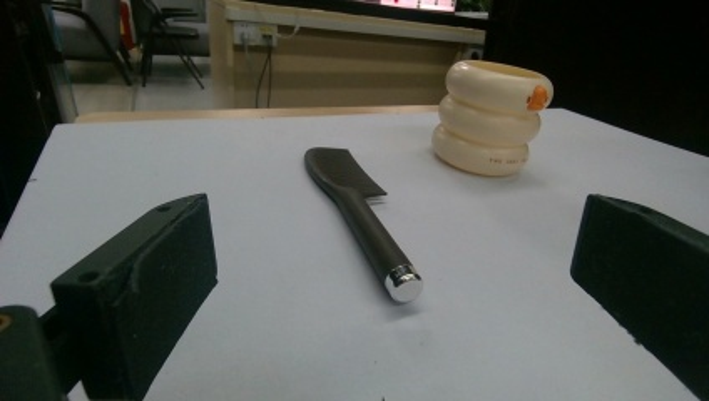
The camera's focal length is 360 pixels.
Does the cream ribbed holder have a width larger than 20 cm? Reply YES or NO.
NO.
